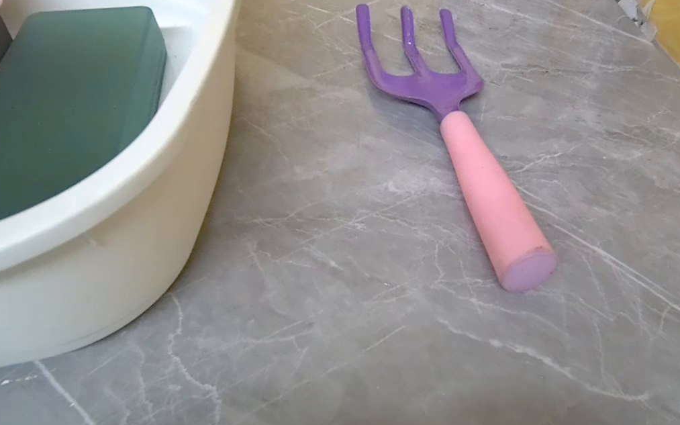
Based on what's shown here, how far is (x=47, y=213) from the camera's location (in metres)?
0.12

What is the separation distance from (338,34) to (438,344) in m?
0.24

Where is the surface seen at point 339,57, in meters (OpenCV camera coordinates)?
(0.002, -0.100, 0.323)

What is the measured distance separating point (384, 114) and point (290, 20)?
0.416ft

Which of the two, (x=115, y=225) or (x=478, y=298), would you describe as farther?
(x=478, y=298)

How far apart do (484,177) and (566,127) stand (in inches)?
3.83

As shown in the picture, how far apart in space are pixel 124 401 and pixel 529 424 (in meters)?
0.15

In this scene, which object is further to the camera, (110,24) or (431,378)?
(110,24)

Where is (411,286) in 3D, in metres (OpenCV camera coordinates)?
(0.033, 0.031, 0.200)

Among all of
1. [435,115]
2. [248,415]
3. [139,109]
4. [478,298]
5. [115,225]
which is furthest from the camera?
[435,115]

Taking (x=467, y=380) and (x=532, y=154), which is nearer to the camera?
(x=467, y=380)

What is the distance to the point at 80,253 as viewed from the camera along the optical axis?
5.50 inches

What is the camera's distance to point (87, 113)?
0.23 metres

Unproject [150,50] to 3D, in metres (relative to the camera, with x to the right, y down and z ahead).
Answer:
(-0.105, -0.085, 0.278)

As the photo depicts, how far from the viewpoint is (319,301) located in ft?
0.65

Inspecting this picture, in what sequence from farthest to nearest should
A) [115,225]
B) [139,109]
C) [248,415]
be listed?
[139,109]
[248,415]
[115,225]

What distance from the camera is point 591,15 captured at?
0.36 m

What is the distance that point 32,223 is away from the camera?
11.9cm

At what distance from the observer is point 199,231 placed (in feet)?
0.67

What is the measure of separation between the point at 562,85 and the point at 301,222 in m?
0.21

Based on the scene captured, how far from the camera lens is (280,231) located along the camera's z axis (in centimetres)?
22.2

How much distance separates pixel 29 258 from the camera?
0.394ft

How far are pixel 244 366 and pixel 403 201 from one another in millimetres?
107
